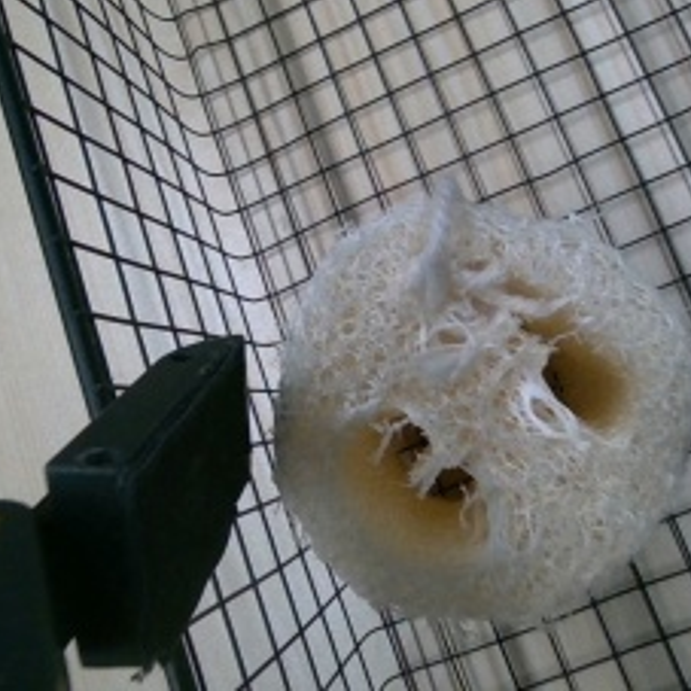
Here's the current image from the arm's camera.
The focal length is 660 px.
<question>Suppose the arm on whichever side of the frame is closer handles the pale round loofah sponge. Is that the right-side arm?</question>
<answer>yes</answer>
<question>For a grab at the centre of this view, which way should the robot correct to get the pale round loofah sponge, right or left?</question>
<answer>right</answer>
